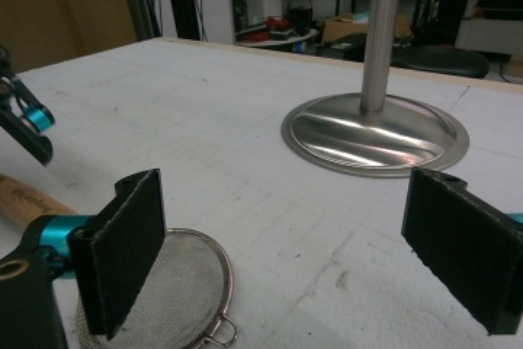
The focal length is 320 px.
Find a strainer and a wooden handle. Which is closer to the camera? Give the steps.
Strainer: pixel (177, 316), depth ≈ 14.1 cm
Wooden handle: pixel (21, 201), depth ≈ 18.8 cm
Depths: 14.1 < 18.8
Answer: strainer
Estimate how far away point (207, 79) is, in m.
0.415
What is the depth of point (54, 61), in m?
1.588
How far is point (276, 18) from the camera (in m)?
3.151
